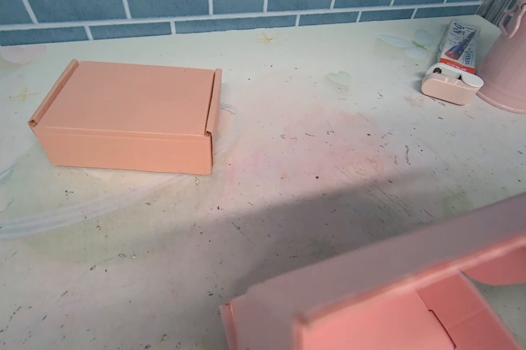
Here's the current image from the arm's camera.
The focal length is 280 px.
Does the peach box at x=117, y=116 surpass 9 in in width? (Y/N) N
